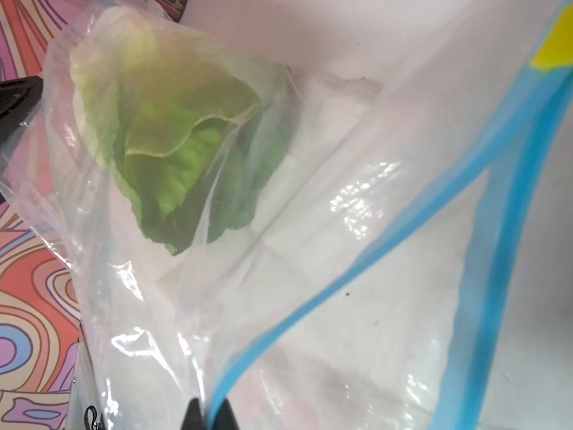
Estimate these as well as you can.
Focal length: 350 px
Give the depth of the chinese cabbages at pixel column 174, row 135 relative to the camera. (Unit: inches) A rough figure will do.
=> 6 inches
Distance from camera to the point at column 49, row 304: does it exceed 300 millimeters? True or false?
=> True
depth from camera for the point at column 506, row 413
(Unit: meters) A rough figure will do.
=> 0.13 meters
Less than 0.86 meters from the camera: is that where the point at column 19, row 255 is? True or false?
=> True
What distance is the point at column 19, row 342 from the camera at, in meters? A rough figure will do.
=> 0.50 meters
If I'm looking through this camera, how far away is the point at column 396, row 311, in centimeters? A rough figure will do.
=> 15 centimeters
